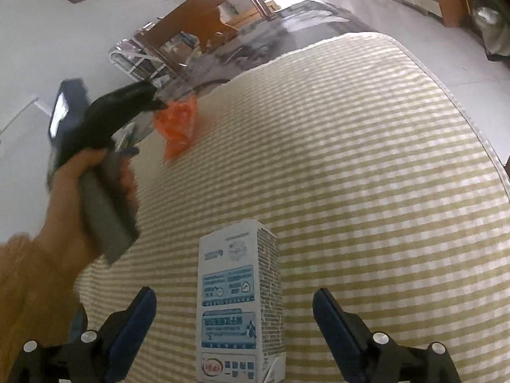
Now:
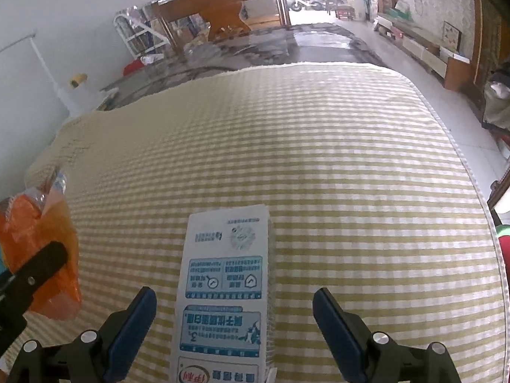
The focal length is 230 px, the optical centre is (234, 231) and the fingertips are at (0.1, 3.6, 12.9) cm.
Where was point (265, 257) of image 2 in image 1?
[256, 265]
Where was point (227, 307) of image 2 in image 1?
[230, 310]
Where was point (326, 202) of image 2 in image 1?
[320, 197]
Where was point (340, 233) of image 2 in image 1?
[335, 225]
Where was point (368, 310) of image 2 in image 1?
[369, 297]
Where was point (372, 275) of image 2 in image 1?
[369, 261]
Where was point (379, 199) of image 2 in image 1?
[371, 181]
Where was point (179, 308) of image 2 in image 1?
[199, 314]
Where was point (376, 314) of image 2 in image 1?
[377, 299]
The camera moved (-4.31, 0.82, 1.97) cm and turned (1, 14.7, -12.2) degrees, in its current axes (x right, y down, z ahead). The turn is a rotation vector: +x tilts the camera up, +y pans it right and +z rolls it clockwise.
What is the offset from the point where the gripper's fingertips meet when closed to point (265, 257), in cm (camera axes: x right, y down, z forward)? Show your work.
In image 1: (256, 265)
Lens distortion: small
Without the rotation = (256, 265) rotated by (-1, -14.7, 12.2) degrees = (189, 267)
Parallax in x = 189 − 265 = -76 px
Pixels from centre = 189 − 234 = -45 px
Depth = (focal length × move right − pixels from centre × move ahead) / parallax = (230 × (-4.31) − (-45) × 1.97) / (-76) = (-991.3 − (-88.65)) / (-76) = -902.65 / (-76) = 11.9 cm
Right of the camera = (x − centre x) × depth / focal length = (265 − 234) × 11.9 / 230 = 1.6 cm
Down from the camera = (y − centre y) × depth / focal length = (257 − 231) × 11.9 / 230 = 1.3 cm
From the fingertips = (right, down, depth) − fingertips = (1.6, 1.3, 11.9) − (0.1, 3.6, 12.9) = (1.5, -2.3, -1.0) cm
Between the fingers? no
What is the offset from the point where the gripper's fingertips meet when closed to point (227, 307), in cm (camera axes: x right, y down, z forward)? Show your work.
In image 1: (230, 310)
Lens distortion: small
Without the rotation = (230, 310) rotated by (-1, -14.7, 12.2) degrees = (151, 309)
Parallax in x = 151 − 227 = -76 px
Pixels from centre = 151 − 234 = -83 px
Depth = (focal length × move right − pixels from centre × move ahead) / parallax = (230 × (-4.31) − (-83) × 1.97) / (-76) = (-991.3 − (-163.51)) / (-76) = -827.79 / (-76) = 10.9 cm
Right of the camera ≈ -0.3 cm
Down from the camera ≈ 3.8 cm
From the fingertips = (right, down, depth) − fingertips = (-0.3, 3.8, 10.9) − (0.1, 3.6, 12.9) = (-0.4, 0.2, -2.0) cm
Between the fingers? yes
